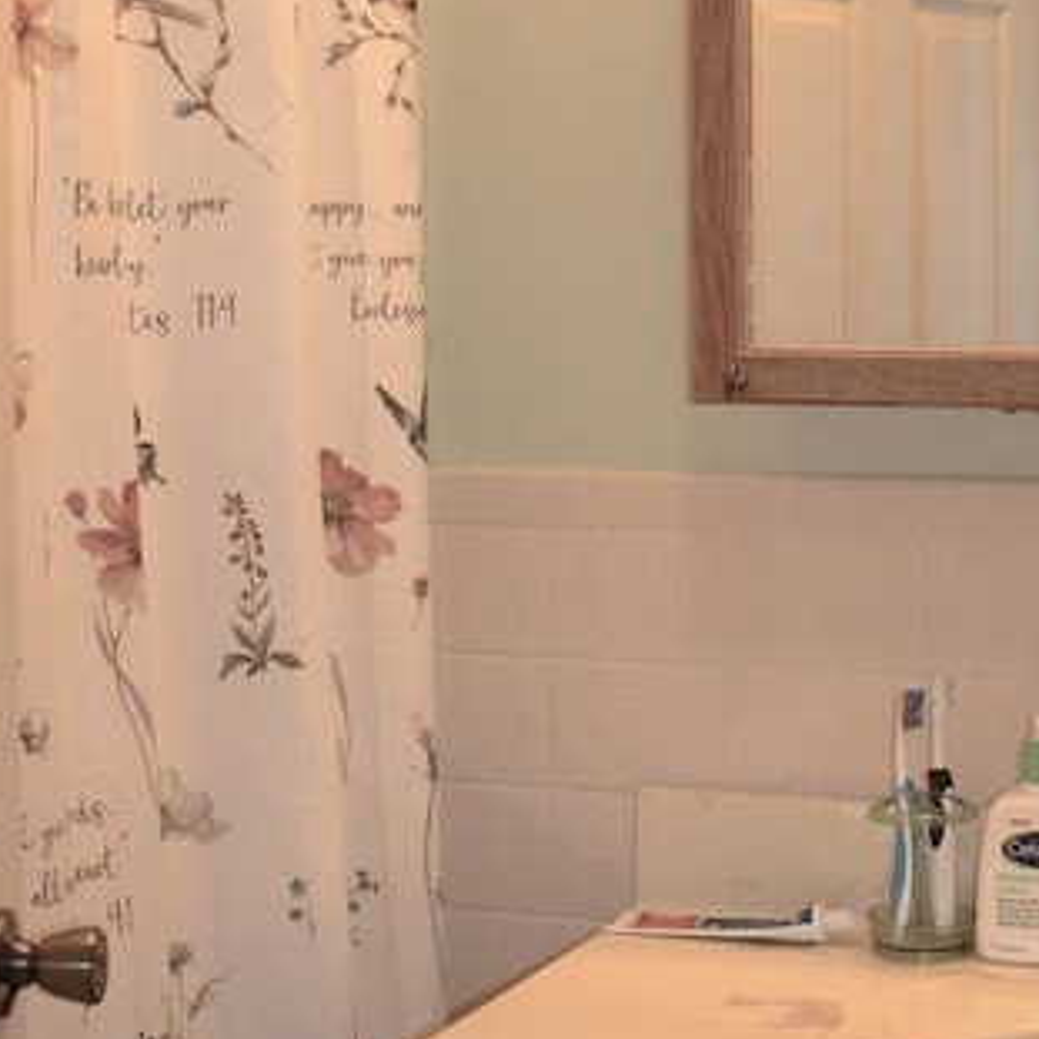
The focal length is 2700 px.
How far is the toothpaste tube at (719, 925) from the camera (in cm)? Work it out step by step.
Edge pixels: (612, 926), (856, 926)
Actual span parallel to the image plane ≈ 19.8 cm
Apparent span = 856 - 612 = 244 px
Distance = focal length × actual span / apparent span = 2700 × 19.8 / 244 = 219.1 cm
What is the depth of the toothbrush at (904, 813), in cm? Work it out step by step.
Edge pixels: (910, 687), (902, 934)
Actual span parallel to the image plane ≈ 19.6 cm
Apparent span = √((910 - 902)² + (934 - 687)²) = 247 px
Distance = focal length × actual span / apparent span = 2700 × 19.6 / 247 = 214.3 cm
